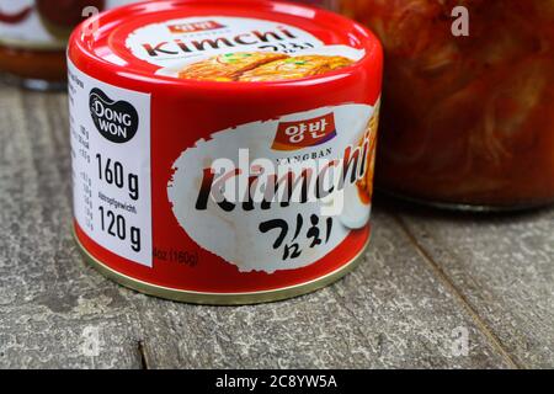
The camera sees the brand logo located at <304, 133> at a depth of 37.2 cm.
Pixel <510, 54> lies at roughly 40.6 cm from the camera.
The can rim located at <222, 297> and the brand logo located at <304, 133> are 5.0 cm apart.
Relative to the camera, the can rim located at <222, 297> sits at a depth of 38.6 cm.
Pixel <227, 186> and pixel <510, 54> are 9.2 cm apart.
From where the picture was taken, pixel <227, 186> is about 37.3 cm away.
